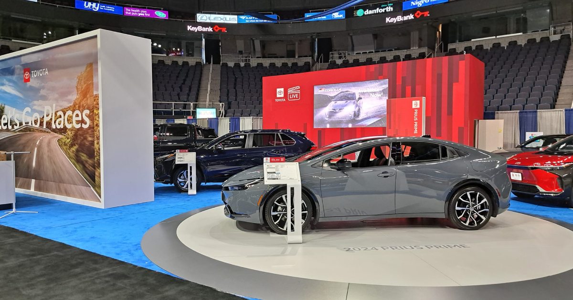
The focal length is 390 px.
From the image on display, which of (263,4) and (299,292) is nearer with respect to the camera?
(299,292)

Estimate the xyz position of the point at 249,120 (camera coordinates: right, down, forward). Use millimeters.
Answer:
(-1917, -1521, 20219)

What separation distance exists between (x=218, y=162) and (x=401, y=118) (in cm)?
611

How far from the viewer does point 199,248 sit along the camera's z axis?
4.52 metres

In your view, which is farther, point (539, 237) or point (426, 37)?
point (426, 37)

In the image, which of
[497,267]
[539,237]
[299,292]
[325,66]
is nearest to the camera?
[299,292]

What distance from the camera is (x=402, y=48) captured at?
29.8m

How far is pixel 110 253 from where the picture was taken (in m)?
4.36

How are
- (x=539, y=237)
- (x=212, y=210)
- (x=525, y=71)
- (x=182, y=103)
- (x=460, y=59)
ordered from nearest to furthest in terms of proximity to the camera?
1. (x=539, y=237)
2. (x=212, y=210)
3. (x=460, y=59)
4. (x=525, y=71)
5. (x=182, y=103)

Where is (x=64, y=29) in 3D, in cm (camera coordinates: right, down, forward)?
(-1642, -887, 2883)

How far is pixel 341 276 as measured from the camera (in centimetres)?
353

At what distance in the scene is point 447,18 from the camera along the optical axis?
24.4 m

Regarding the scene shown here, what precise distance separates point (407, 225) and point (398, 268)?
6.29ft

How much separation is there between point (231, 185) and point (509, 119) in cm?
1281

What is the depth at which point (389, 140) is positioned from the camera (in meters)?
5.29

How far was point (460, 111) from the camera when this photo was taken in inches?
451

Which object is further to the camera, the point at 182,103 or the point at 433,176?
the point at 182,103

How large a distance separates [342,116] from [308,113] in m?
1.56

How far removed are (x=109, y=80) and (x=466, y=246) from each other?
21.4 feet

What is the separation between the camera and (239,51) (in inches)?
1238

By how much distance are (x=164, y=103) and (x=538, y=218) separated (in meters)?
20.5

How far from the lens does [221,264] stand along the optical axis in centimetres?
390

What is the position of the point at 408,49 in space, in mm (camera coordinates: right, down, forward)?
(8611, -7033, 27438)
